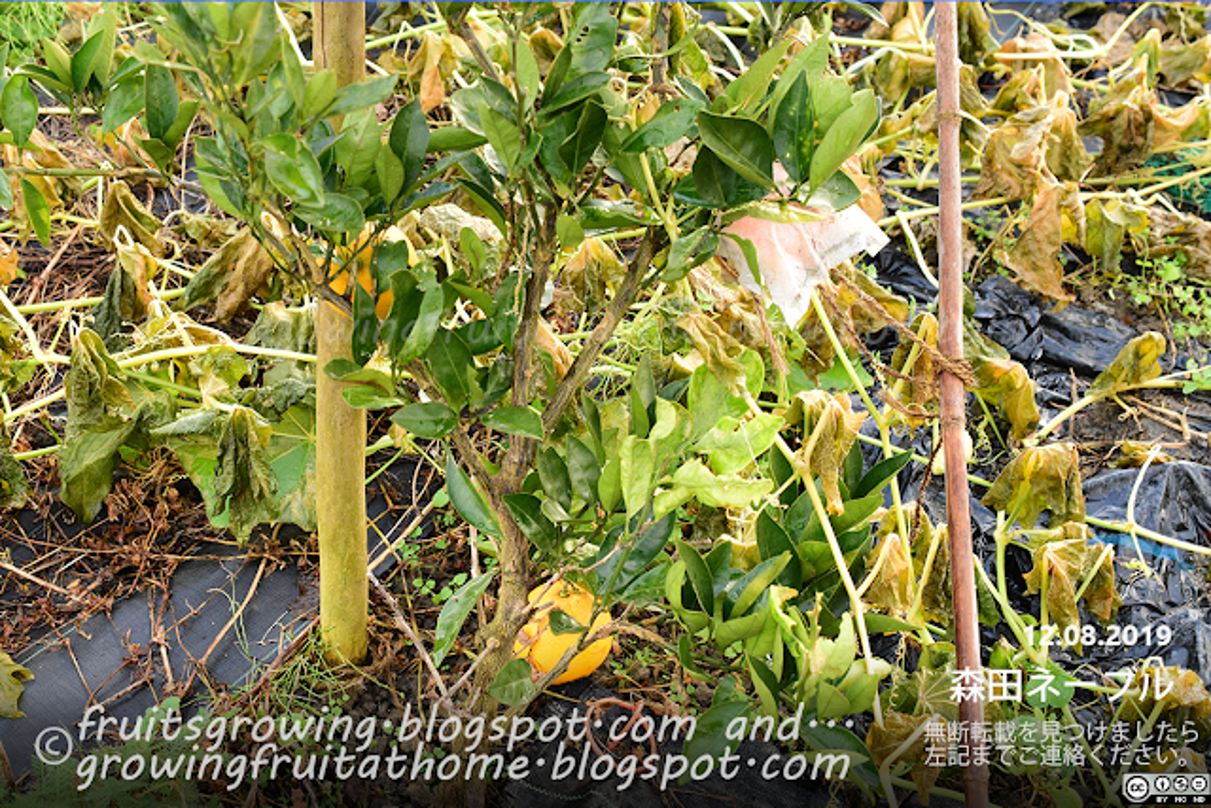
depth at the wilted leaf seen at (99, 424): 116 centimetres
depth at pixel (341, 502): 101 centimetres
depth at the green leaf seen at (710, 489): 79 centimetres
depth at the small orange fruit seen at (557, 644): 112 centimetres
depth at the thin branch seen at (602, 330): 85 centimetres
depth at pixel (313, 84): 68 centimetres
